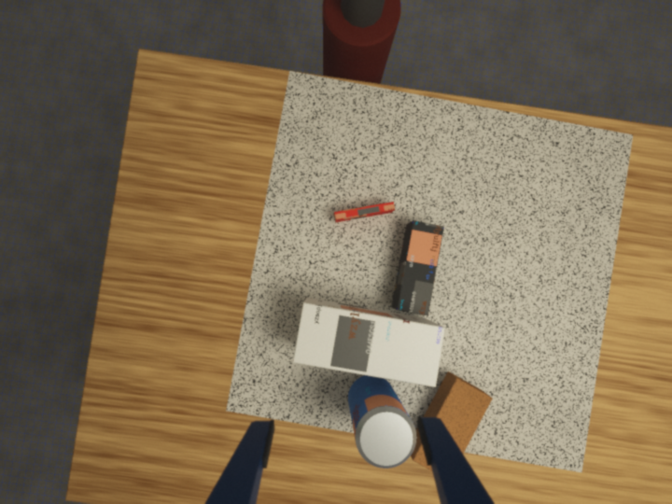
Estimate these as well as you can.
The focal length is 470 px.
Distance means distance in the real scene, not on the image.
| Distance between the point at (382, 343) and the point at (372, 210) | 5.9 inches |
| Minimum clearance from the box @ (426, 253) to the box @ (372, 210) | 0.8 inches |
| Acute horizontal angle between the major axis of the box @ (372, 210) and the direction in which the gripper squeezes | 9 degrees |
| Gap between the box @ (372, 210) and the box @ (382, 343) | 3.5 inches |
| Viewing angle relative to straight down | 3 degrees |
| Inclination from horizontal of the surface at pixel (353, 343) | 0 degrees |
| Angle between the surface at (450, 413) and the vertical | 90 degrees |
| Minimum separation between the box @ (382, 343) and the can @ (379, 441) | 0.6 inches |
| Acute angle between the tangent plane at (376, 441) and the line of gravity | 90 degrees |
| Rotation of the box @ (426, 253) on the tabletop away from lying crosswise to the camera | 79 degrees |
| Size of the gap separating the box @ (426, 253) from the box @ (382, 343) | 0.2 inches |
